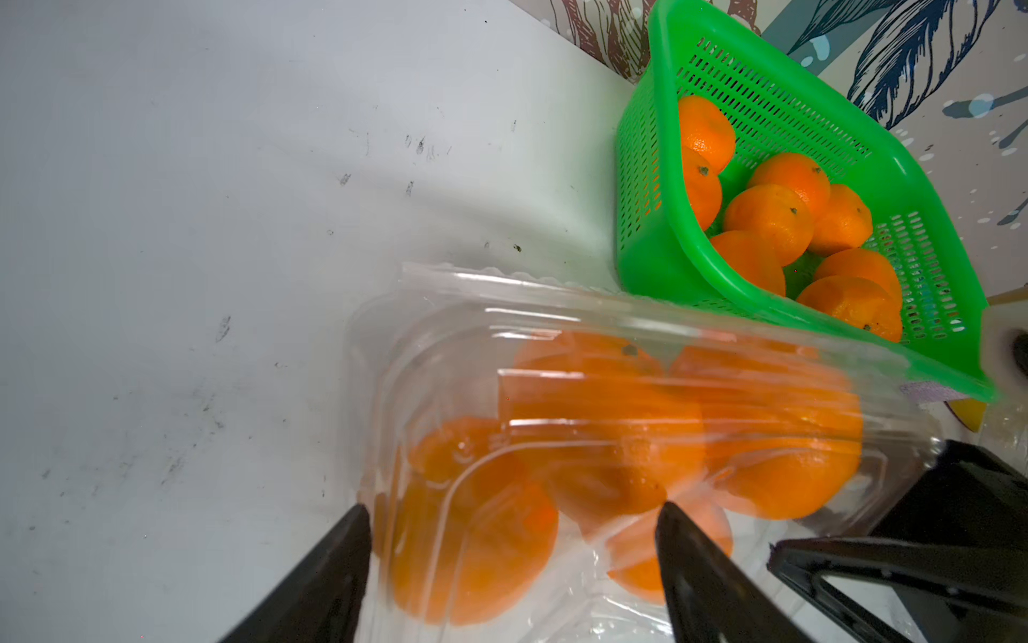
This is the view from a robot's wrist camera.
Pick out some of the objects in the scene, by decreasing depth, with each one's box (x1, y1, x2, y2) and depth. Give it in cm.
orange fruit: [809, 185, 873, 256], 38.2 cm
green plastic basket: [616, 0, 994, 400], 35.9 cm
orange fruit: [748, 153, 830, 219], 35.7 cm
orange fruit: [813, 248, 902, 309], 34.7 cm
orange fruit: [723, 184, 813, 266], 31.7 cm
orange fruit: [678, 96, 736, 174], 31.6 cm
orange fruit: [796, 275, 902, 342], 30.1 cm
orange fruit: [682, 147, 722, 230], 27.7 cm
orange fruit: [710, 230, 786, 297], 26.9 cm

